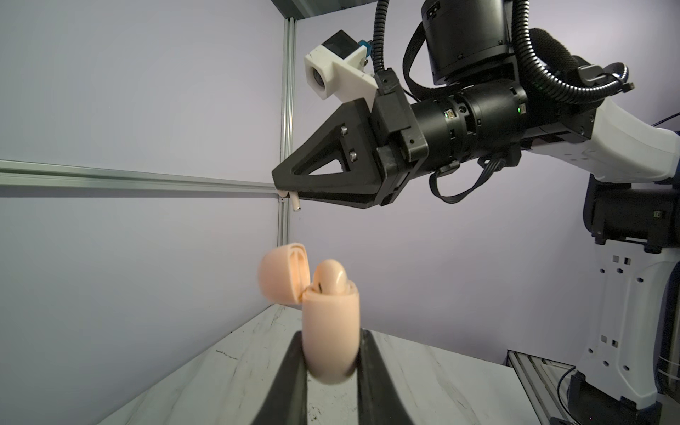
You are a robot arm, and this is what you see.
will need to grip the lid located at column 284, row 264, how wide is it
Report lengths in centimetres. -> Around 1.9 cm
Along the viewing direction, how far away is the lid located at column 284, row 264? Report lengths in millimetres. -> Around 86 mm
